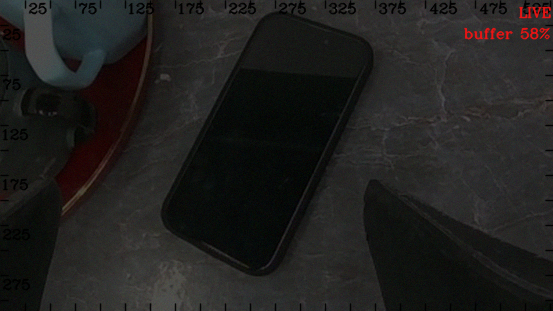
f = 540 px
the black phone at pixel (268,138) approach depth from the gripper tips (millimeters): 113
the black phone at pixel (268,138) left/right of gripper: right
